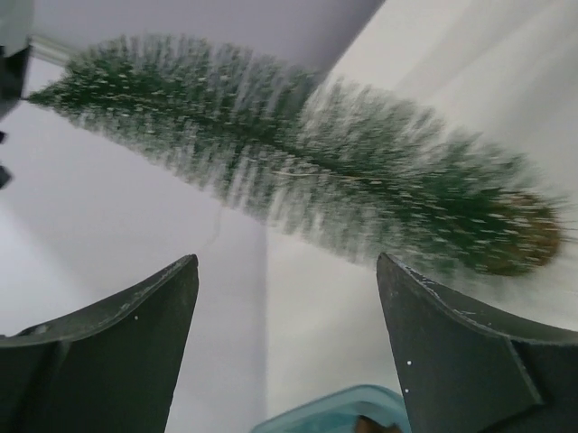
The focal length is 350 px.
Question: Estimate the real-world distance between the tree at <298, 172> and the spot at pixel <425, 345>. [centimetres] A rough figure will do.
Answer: 16cm

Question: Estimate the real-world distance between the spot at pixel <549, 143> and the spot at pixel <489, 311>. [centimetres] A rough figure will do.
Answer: 30cm

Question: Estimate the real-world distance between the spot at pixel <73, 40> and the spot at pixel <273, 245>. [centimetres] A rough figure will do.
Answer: 61cm

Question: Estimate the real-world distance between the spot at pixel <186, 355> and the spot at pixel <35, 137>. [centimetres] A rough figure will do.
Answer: 50cm

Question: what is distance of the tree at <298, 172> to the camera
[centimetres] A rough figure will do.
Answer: 24cm

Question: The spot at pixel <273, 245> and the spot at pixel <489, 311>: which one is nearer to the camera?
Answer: The spot at pixel <489, 311>

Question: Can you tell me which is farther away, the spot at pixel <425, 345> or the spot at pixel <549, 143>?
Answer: The spot at pixel <549, 143>

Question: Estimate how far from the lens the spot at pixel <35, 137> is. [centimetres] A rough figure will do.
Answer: 66cm

